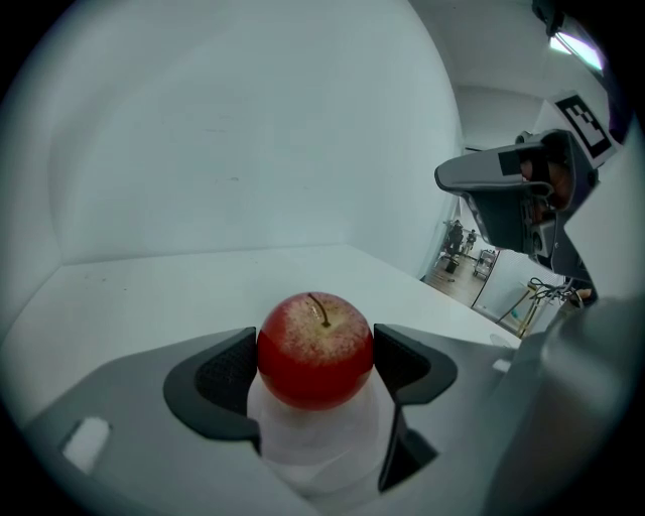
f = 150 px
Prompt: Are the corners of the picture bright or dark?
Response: They are dark.

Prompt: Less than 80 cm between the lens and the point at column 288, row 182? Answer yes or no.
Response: yes

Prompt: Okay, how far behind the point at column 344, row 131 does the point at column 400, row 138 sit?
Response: approx. 14.4 cm

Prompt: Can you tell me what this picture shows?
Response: A gripper with black fingertips is around a red apple in front of a plain white surface and walls, with part of a room visible on the right.

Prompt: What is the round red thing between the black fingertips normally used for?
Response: It is a fruit that is normally eaten.

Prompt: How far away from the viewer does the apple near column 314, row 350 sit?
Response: approx. 6.0 cm

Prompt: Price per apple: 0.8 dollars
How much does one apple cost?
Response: 0.8 dollars

